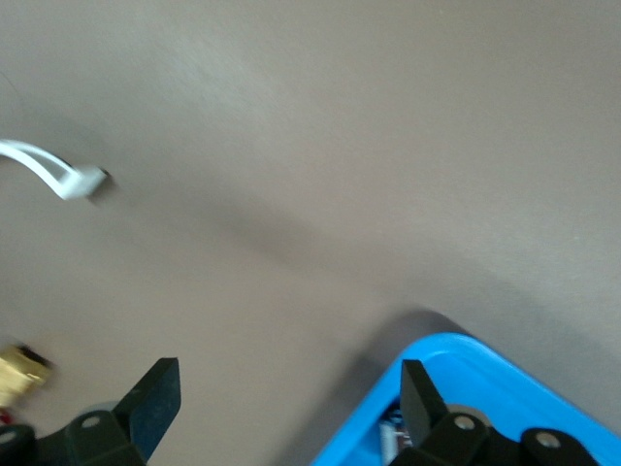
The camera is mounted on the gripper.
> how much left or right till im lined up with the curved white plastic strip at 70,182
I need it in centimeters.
From here, 15.7 centimeters left.
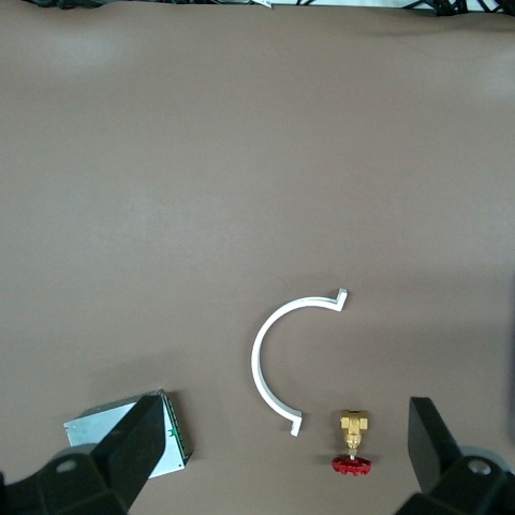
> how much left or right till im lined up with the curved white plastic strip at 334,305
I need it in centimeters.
From here, 3.8 centimeters right.
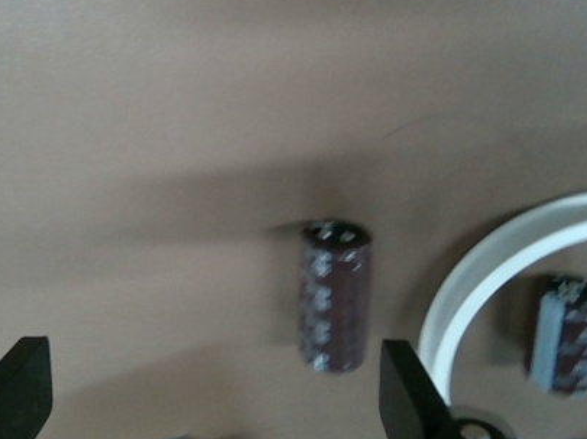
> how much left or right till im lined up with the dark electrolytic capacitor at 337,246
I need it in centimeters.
From here, 4.6 centimeters right.
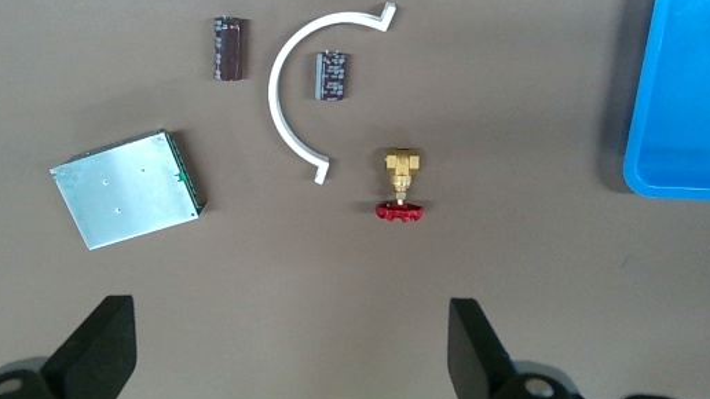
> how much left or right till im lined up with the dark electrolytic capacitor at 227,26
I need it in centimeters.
From here, 8.5 centimeters left.
